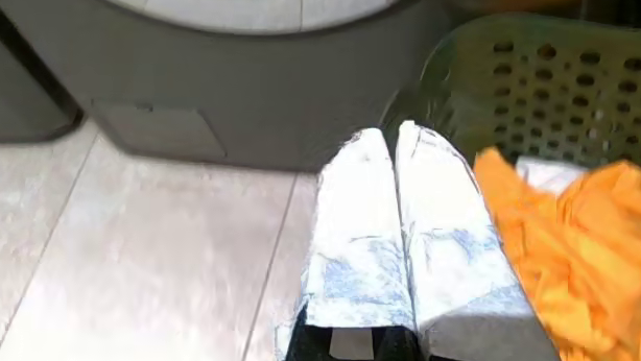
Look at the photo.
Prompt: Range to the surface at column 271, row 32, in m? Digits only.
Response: 0.682

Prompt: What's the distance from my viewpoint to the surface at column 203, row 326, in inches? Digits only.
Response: 33.3

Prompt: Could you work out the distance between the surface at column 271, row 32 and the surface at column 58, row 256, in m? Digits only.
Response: 0.477

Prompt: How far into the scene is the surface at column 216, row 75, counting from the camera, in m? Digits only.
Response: 0.762

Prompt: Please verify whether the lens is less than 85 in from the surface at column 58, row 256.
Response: yes

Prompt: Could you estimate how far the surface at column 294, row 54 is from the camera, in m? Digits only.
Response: 0.706

